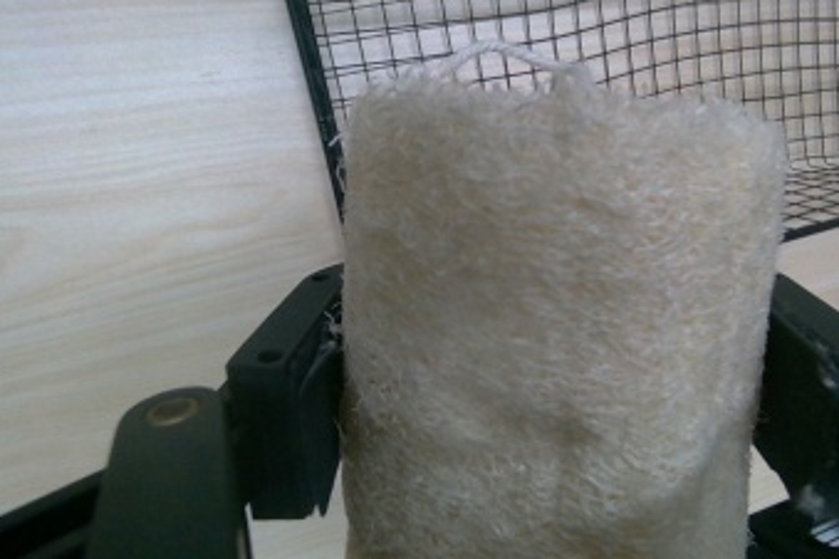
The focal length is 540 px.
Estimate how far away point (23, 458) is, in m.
0.214
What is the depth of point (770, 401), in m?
0.080
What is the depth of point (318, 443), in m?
0.072
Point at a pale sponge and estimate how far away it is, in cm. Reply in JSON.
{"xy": [558, 337], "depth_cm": 6.4}
